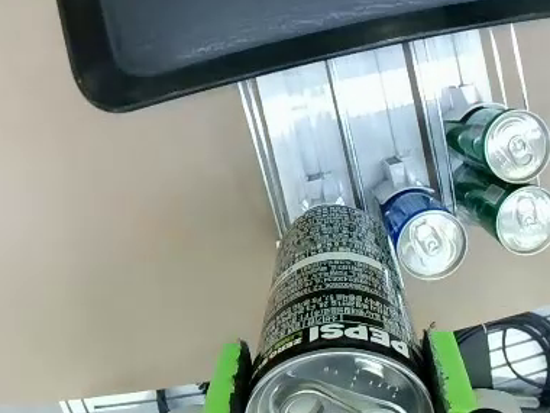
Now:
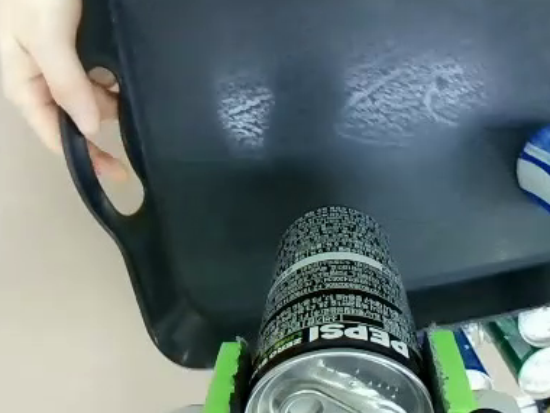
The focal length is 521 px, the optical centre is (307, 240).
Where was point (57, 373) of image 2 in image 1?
[22, 287]
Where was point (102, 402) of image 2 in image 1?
[65, 320]
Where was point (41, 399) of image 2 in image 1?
[6, 320]
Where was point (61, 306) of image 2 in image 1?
[28, 209]
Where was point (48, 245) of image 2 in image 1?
[19, 144]
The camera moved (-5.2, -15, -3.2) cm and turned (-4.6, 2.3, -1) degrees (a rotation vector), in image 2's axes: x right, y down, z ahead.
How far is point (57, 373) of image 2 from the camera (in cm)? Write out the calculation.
Match in image 1: (22, 287)
Lens distortion: too large to triangulate
Depth ≈ 55.4 cm
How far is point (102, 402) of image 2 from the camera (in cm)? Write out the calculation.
Match in image 1: (65, 320)
Lens distortion: too large to triangulate
Depth ≈ 57.0 cm
